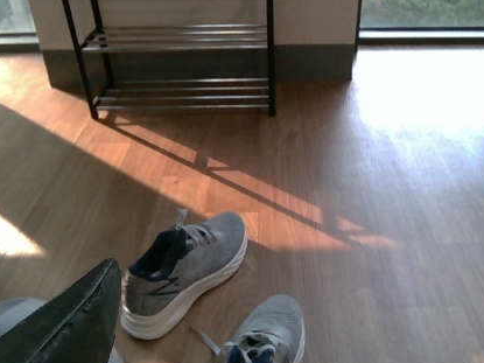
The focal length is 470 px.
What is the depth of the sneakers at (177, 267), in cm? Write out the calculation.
Real span ~ 11.1 cm
Opposite edges: (153, 241), (201, 294)
Span in the image = sqrt((201 - 153)**2 + (294 - 241)**2) = 72 px
Depth = focal length * real span / span in the image = 470 * 11.1 / 72 = 72.5 cm
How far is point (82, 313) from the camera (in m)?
0.081
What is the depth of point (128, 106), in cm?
132.8
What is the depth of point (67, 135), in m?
1.195
